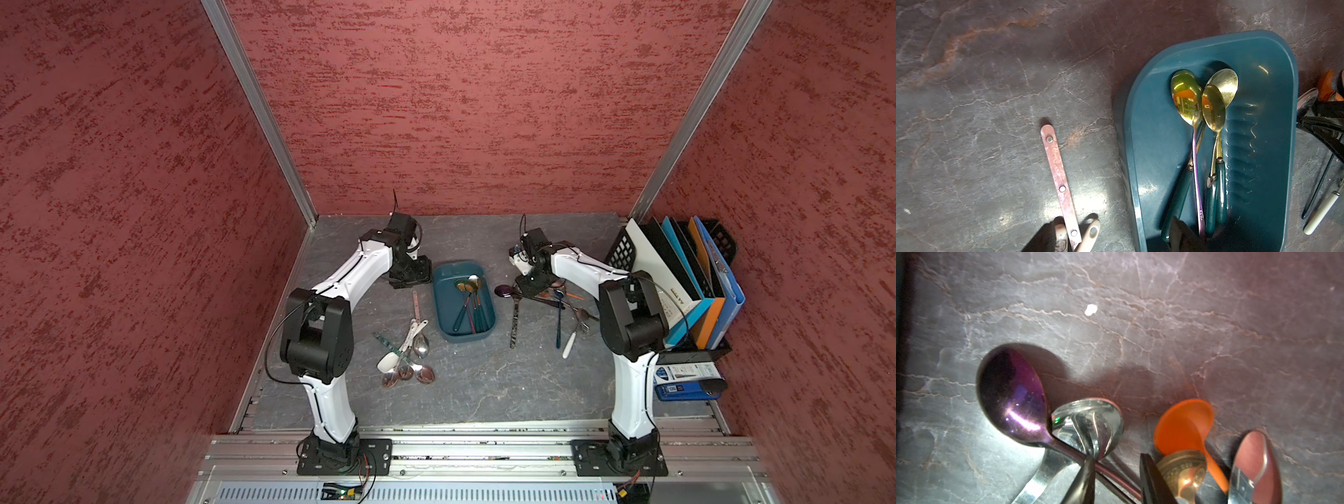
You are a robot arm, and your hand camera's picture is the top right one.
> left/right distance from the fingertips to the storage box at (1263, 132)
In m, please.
right 0.160m
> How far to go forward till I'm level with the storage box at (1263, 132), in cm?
11.4cm
